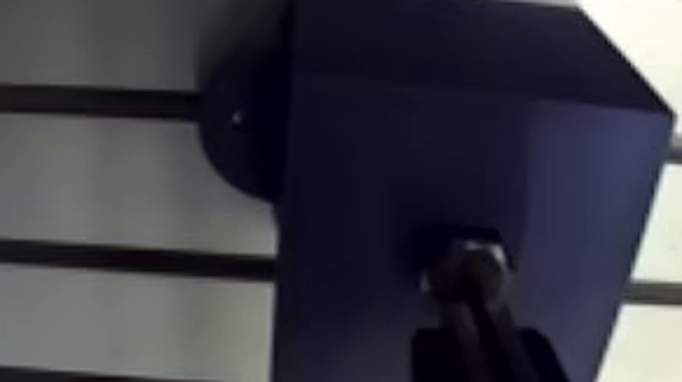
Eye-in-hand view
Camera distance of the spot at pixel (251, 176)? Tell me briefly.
23.6cm.

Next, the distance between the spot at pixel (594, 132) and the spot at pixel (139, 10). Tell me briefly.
I'd say 12.0cm.

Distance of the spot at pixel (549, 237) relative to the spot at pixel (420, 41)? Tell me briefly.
Straight line: 4.8cm.

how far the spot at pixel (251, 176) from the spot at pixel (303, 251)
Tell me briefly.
Roughly 6.4cm in a straight line.

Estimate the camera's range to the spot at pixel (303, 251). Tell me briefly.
Roughly 17.7cm.

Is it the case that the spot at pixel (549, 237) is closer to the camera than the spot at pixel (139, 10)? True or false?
true

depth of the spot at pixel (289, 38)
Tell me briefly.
Roughly 19.9cm from the viewpoint.

